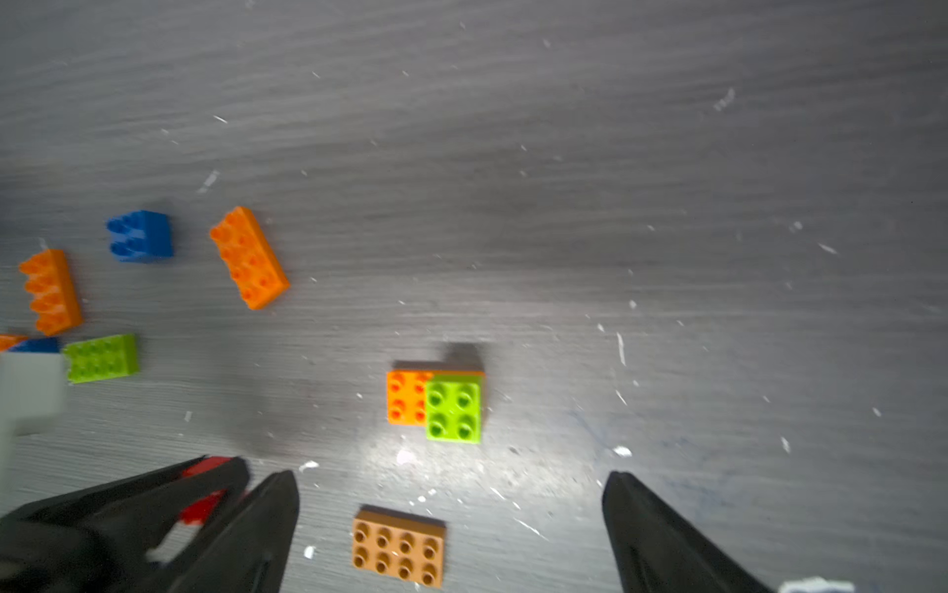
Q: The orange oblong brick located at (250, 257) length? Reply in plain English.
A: The actual length of the orange oblong brick located at (250, 257) is close to 2.6 in.
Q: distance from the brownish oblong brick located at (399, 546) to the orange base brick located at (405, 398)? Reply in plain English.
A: Between the brownish oblong brick located at (399, 546) and the orange base brick located at (405, 398), the distance is 3.6 in.
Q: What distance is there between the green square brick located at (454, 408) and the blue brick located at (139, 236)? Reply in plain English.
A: Between the green square brick located at (454, 408) and the blue brick located at (139, 236), the distance is 10.3 in.
